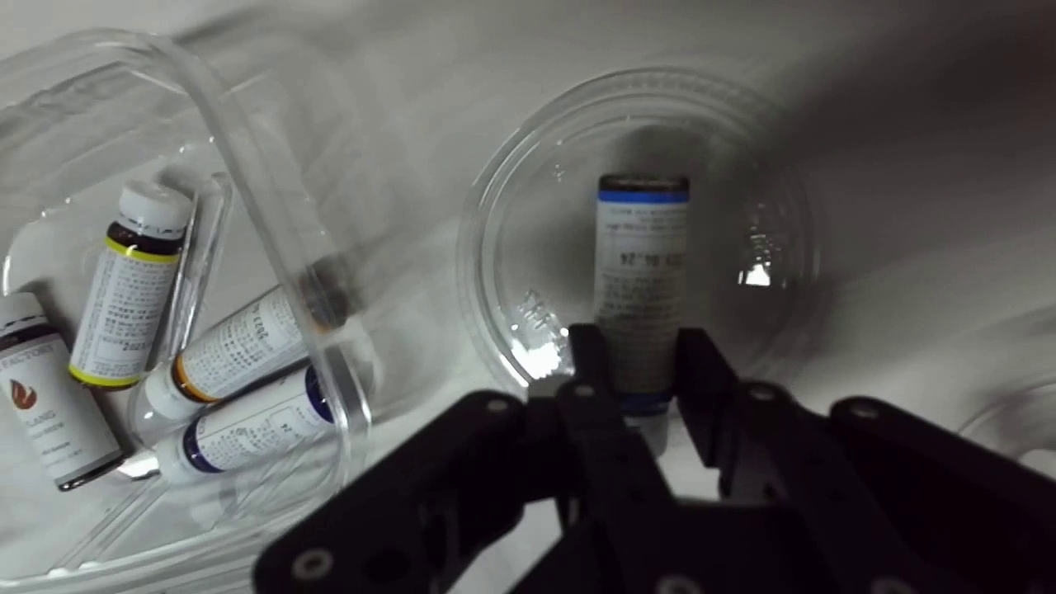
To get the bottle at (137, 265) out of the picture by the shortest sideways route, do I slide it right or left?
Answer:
left
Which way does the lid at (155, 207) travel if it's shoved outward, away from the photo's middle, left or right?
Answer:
left
